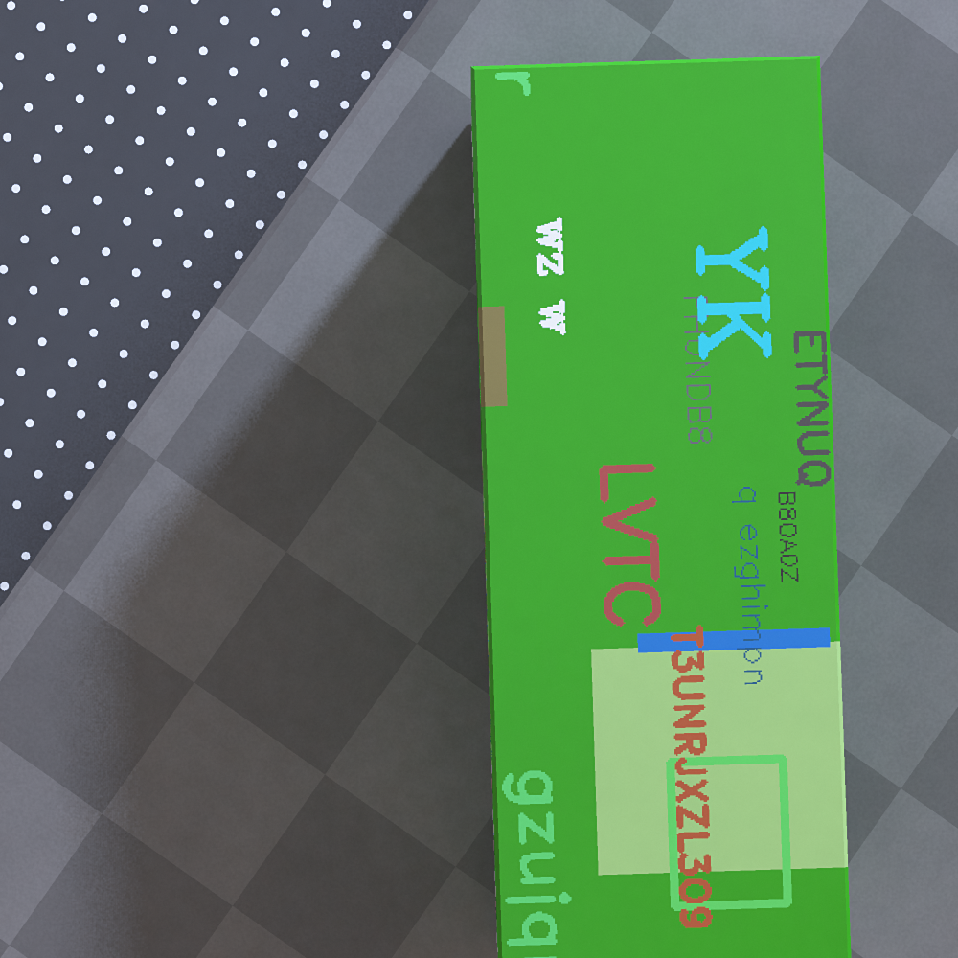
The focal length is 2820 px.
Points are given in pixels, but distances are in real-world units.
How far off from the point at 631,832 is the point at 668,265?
11.6cm

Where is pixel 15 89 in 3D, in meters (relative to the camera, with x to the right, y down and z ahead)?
(-0.208, -0.175, 1.266)

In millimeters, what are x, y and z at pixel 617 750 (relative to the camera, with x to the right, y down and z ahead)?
(28, 55, 574)

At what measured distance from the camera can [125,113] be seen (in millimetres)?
1266

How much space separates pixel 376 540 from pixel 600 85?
125 millimetres

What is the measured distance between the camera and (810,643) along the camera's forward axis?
0.57 metres

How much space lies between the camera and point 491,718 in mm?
574

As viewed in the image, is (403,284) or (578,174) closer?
(578,174)

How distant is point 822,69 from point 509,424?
13.2 cm

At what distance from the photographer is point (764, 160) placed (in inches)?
22.73

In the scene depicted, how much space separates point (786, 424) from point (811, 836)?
0.08m

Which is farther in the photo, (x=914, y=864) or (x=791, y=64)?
(x=914, y=864)

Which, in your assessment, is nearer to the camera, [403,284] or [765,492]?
[765,492]

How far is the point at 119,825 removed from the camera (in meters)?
0.64

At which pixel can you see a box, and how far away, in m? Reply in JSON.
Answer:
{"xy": [659, 510], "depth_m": 0.575}

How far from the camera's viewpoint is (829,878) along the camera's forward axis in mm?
573

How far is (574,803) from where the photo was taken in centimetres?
57.3

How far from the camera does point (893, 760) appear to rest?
64.3 centimetres
